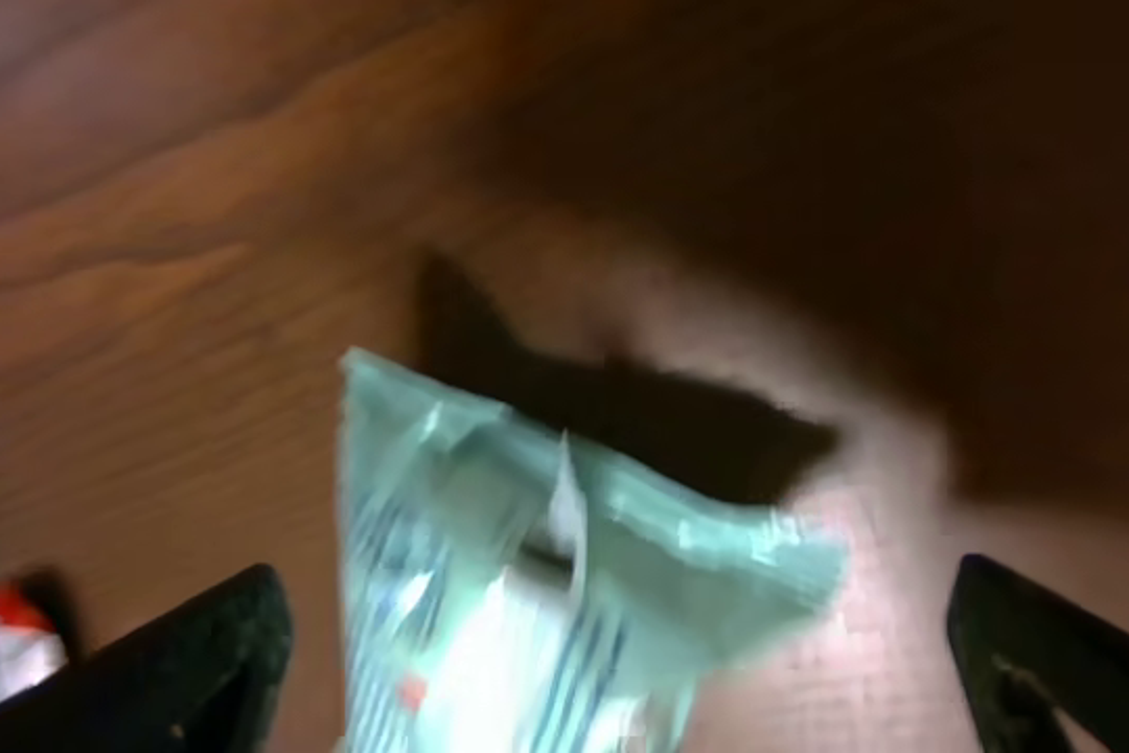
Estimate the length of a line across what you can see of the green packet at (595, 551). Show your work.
Real size ~ 8.7 cm
Endpoints: (343, 551), (843, 551)
Size in pixels = 843 - 343 = 500 px
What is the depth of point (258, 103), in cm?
12.5
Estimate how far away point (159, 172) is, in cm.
13.7
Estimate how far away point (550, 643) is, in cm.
10.3
